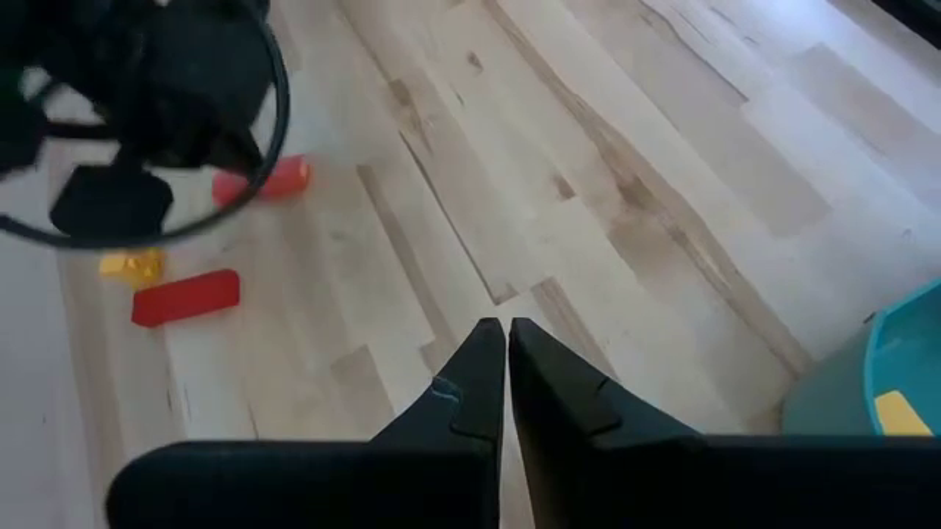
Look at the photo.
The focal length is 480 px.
> Taking x to grow rightward, would the offset dx = x_centre - x_object for the red bar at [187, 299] be negative or positive?
positive
> If the robot shifts sideways to the camera's right, does it go away from or toward the small orange block at [136, 266]?
away from
